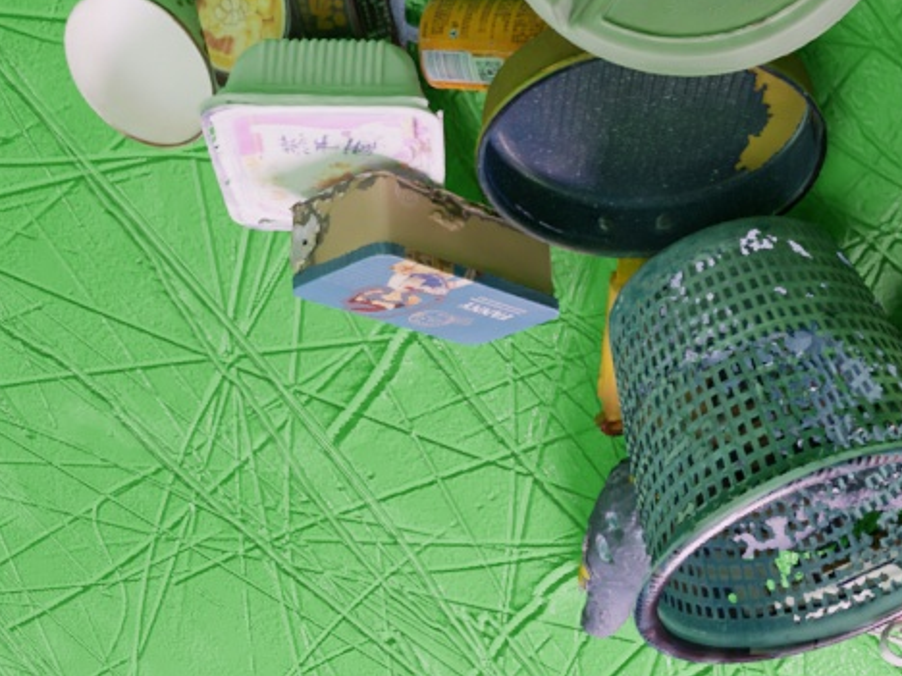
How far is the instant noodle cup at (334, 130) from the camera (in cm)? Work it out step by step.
Opposite edges: (202, 137), (444, 137)
Physical size ≈ 14.6 cm
Size in the image = 444 - 202 = 242 px
Focal length ≈ 1770 px
Distance from the camera = focal length * physical size / size in the image = 1770 * 14.6 / 242 = 106.8 cm
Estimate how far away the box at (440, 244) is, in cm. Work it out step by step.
Opposite edges: (291, 230), (558, 307)
Physical size ≈ 17.4 cm
Size in the image = sqrt((558 - 291)^2 + (307 - 230)^2) = 278 px
Distance from the camera = focal length * physical size / size in the image = 1770 * 17.4 / 278 = 110.8 cm
